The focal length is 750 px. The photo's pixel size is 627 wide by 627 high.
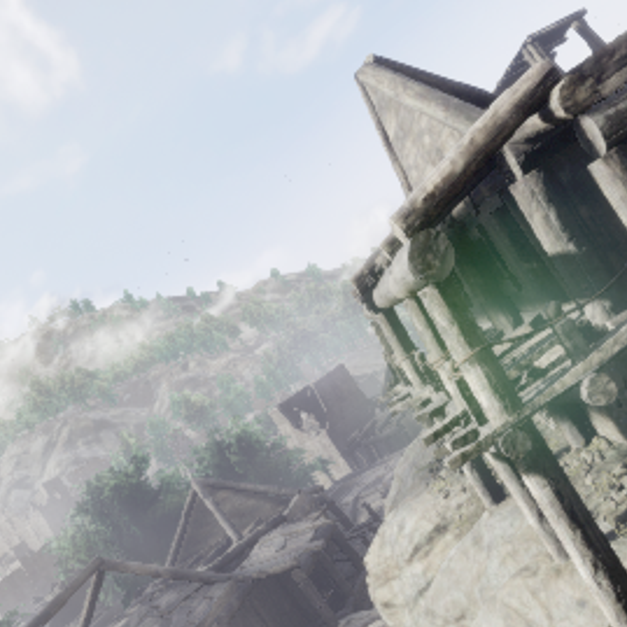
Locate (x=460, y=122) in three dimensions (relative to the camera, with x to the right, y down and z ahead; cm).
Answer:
(216, -293, 1219)

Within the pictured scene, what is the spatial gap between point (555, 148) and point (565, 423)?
20.3 ft

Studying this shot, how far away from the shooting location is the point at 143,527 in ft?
147

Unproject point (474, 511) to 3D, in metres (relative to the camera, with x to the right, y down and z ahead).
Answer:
(3.39, 4.41, 16.99)

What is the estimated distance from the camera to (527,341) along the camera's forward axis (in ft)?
42.8

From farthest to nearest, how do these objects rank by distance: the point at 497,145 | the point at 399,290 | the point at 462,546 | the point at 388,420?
the point at 388,420 → the point at 462,546 → the point at 399,290 → the point at 497,145

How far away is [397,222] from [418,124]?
596cm

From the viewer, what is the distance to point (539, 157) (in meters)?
11.0

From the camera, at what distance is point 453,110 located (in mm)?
12446

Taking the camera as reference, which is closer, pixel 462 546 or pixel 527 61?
pixel 462 546

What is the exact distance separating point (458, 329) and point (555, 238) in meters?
2.89

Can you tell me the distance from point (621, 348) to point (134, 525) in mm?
41131

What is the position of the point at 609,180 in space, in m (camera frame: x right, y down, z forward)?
(3.16, -1.43, 8.87)

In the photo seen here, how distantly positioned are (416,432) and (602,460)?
41506 mm

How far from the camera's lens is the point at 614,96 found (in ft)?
29.4

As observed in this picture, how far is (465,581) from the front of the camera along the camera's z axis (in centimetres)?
1388

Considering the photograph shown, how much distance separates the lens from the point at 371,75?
606 inches

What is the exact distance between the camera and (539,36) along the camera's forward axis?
26359 millimetres

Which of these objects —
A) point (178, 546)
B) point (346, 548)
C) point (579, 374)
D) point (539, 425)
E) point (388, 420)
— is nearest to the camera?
point (579, 374)

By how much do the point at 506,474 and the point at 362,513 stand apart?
3237cm

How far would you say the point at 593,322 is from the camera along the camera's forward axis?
35.9 feet

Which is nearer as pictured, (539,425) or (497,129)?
(497,129)
